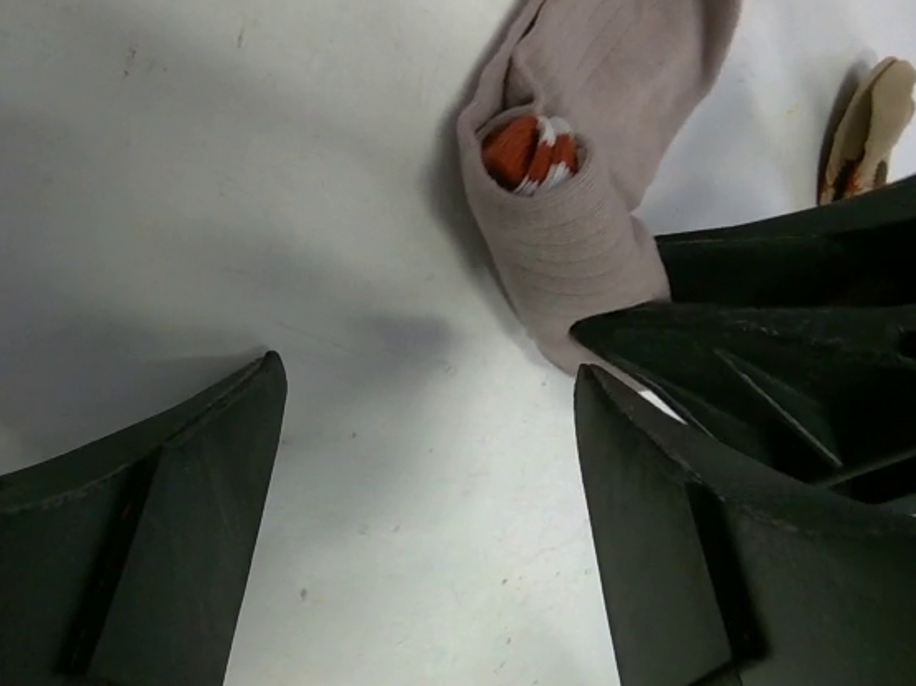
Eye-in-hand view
Q1. Measure the gap from the fingertips to the grey-brown ribbed sock @ (615, 47). No need to be exact.
A1. 11 cm

